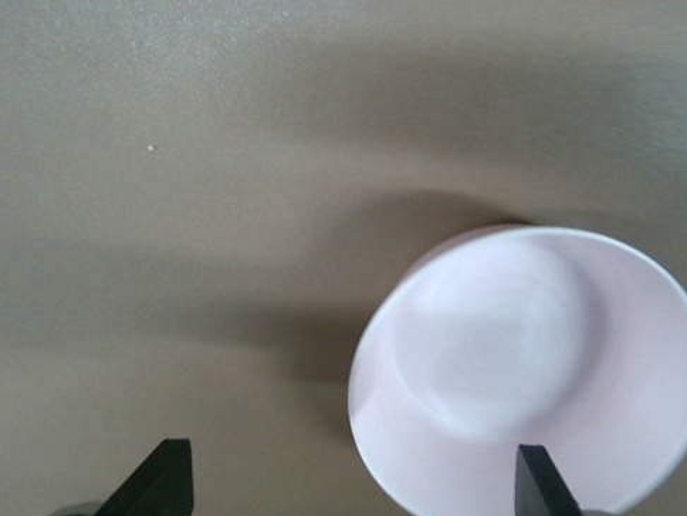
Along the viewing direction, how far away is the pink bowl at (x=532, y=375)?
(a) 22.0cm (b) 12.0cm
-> (a) 22.0cm
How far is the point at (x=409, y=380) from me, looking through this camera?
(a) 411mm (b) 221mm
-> (b) 221mm
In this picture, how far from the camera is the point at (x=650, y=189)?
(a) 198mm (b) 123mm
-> (a) 198mm
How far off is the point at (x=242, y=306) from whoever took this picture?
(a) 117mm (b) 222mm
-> (b) 222mm
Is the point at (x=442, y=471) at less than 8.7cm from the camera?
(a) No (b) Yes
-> (a) No
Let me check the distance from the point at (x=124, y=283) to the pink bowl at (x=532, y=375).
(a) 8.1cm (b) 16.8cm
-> (b) 16.8cm
